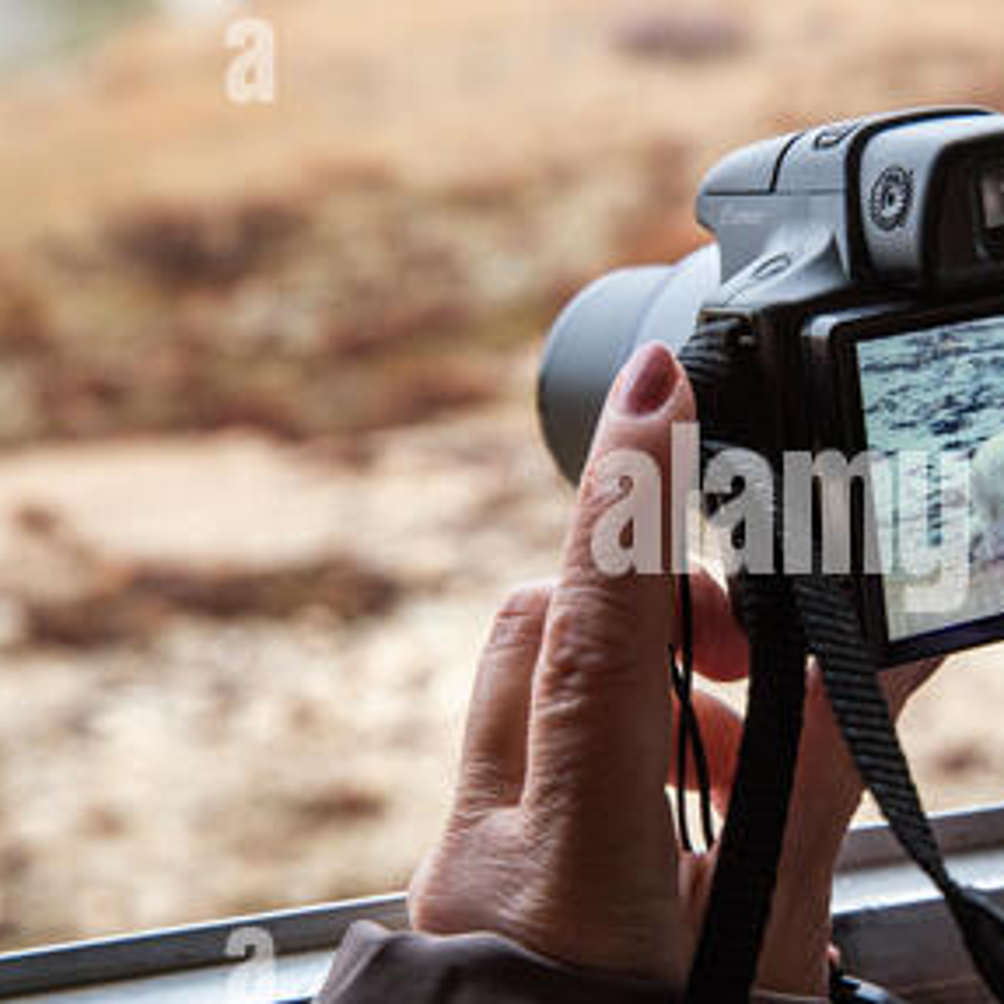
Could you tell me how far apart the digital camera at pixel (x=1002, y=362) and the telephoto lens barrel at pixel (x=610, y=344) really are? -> It's about 0.081 m.
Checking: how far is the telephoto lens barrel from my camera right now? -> 0.438 m from the camera.
